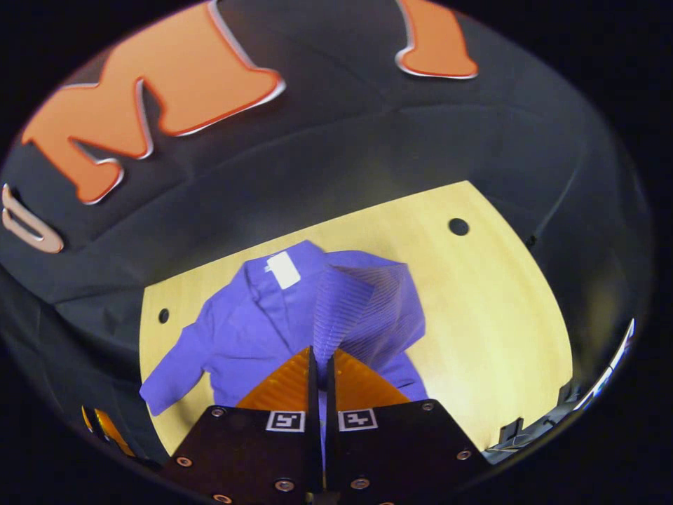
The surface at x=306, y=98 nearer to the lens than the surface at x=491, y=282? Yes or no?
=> yes
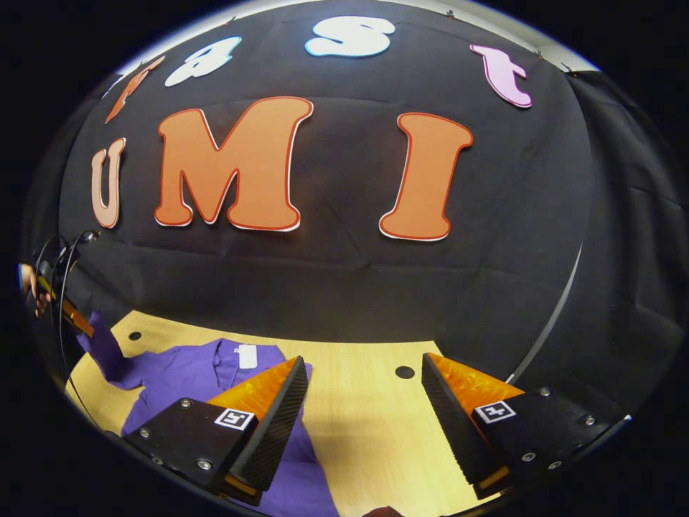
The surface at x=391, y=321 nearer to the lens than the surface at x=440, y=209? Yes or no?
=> no
